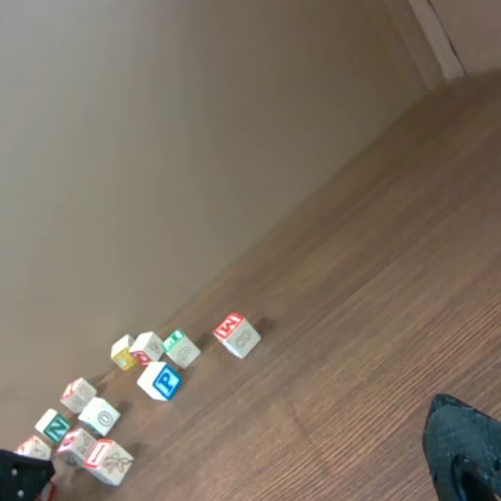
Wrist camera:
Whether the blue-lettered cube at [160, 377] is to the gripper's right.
No
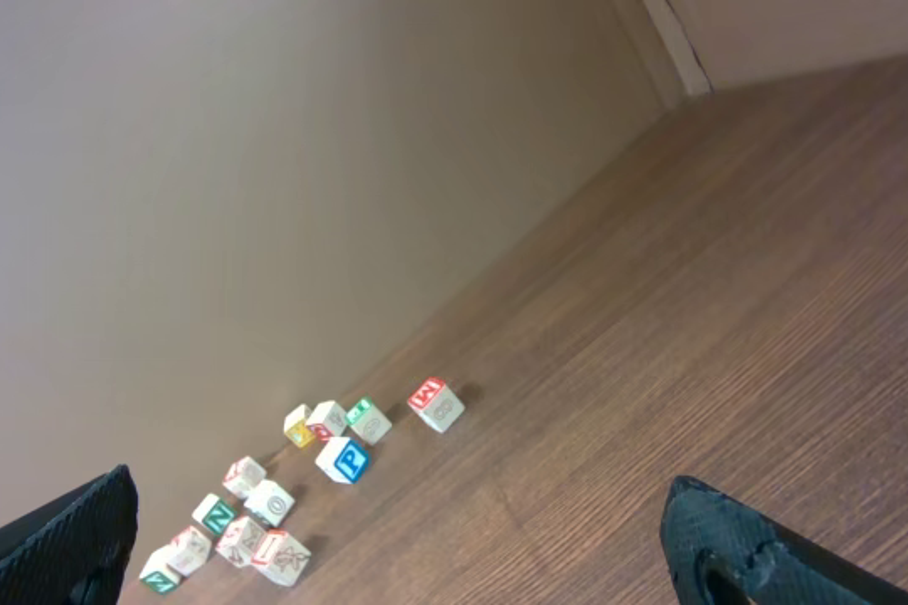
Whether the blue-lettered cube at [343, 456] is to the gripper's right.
No
